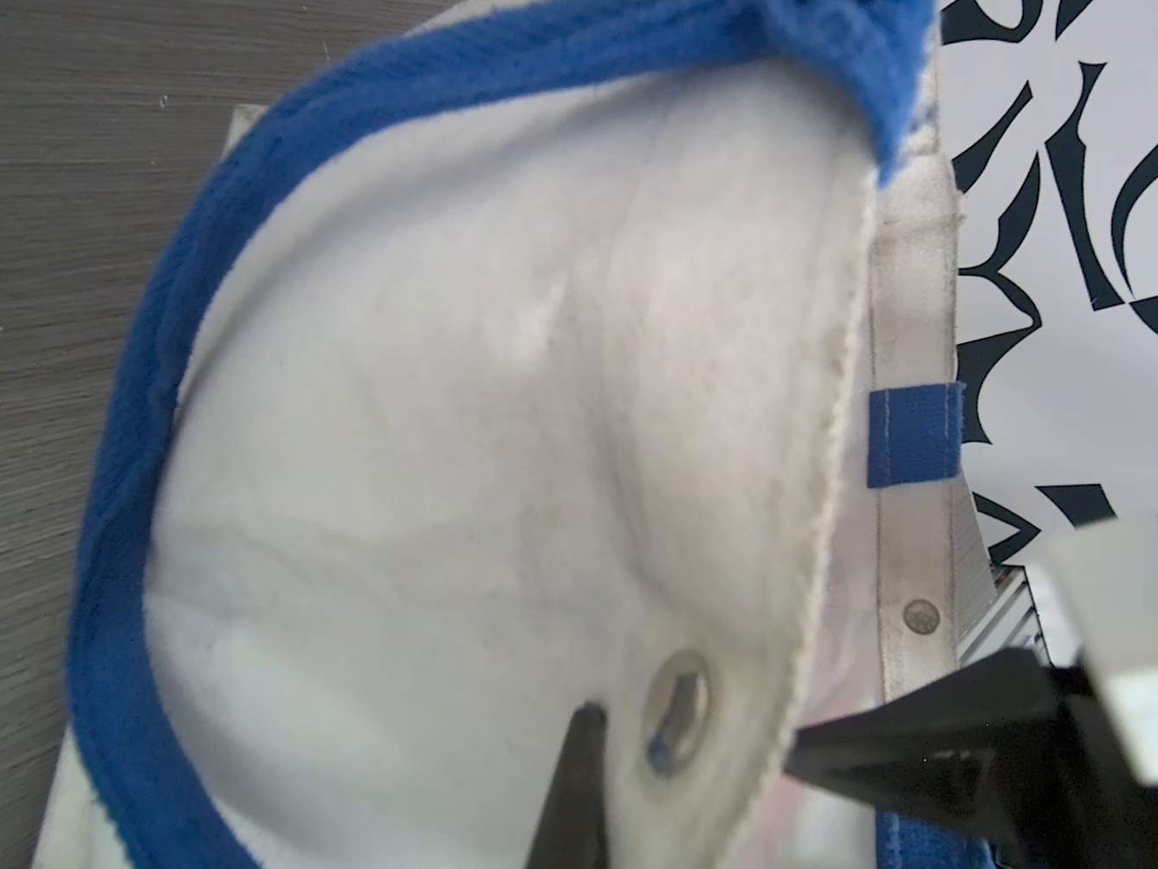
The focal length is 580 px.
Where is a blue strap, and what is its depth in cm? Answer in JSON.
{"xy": [914, 426], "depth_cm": 23.7}
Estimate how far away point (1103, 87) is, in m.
0.534
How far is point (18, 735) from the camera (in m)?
0.205
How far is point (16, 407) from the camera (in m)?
0.218
